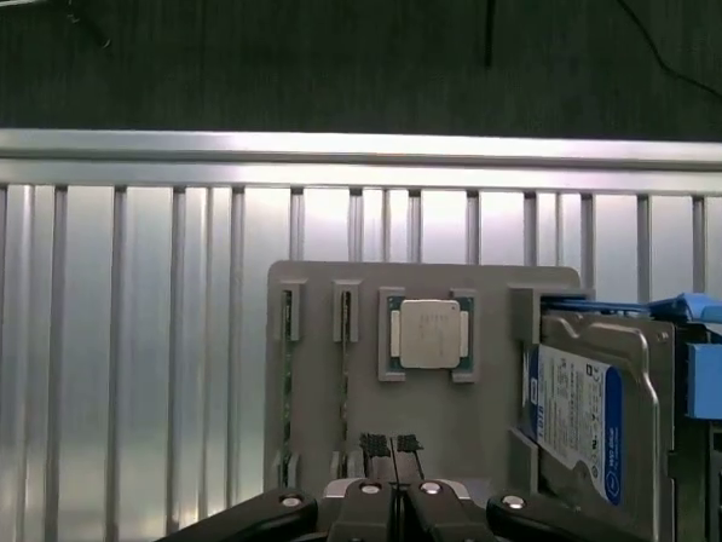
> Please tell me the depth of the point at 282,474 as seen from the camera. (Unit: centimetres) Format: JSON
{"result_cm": 29.2}
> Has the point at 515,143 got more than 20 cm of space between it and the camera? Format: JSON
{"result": true}
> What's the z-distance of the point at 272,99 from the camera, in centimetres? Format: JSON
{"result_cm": 117.6}
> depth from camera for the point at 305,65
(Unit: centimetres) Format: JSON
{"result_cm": 118.4}
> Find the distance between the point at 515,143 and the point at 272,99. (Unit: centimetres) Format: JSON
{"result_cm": 96.9}
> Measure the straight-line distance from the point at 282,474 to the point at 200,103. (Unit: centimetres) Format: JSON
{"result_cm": 108.7}
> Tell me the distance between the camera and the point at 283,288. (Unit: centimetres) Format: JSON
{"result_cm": 29.1}
